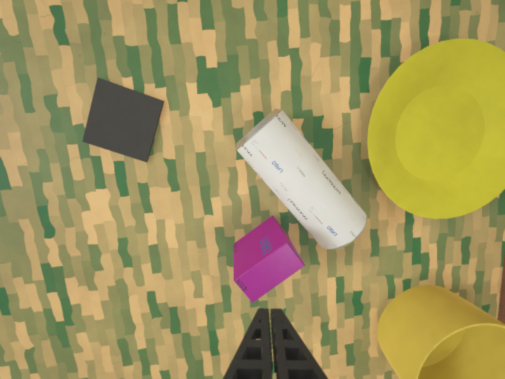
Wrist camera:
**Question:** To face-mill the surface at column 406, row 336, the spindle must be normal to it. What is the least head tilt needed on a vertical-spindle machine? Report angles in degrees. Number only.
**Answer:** 89

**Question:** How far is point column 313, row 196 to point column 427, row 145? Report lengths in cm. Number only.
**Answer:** 15.0

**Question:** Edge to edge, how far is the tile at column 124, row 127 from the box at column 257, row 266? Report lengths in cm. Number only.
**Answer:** 12.1

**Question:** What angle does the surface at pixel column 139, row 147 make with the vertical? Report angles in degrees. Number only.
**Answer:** 90

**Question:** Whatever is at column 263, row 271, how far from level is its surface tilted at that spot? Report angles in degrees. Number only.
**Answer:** 0

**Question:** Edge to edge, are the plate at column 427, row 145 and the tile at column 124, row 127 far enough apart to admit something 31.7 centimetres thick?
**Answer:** no

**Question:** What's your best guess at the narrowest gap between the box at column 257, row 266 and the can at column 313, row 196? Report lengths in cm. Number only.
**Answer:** 1.7

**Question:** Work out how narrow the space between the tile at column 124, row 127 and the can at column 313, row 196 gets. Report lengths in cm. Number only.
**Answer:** 7.9

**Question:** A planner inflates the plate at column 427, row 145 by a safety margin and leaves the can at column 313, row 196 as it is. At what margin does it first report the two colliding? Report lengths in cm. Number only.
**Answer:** 3.1

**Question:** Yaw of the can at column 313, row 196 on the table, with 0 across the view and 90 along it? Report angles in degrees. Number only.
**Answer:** 49

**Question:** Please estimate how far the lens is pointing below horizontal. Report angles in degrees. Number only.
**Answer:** 79

